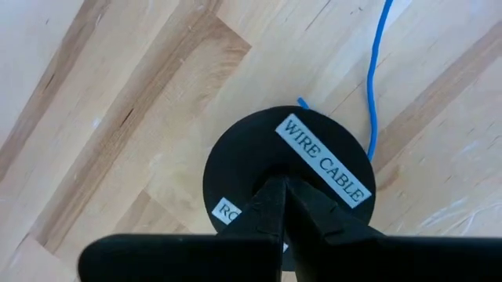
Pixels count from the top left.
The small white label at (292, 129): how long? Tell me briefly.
Maybe 5.1 cm.

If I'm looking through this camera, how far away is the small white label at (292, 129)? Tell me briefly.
Around 11.7 cm.

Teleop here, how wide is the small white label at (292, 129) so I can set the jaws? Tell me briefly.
Maybe 1.1 cm.

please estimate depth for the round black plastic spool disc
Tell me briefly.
12.0 cm from the camera.

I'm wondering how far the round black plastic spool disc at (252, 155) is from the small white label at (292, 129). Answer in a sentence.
That's roughly 2.2 cm.

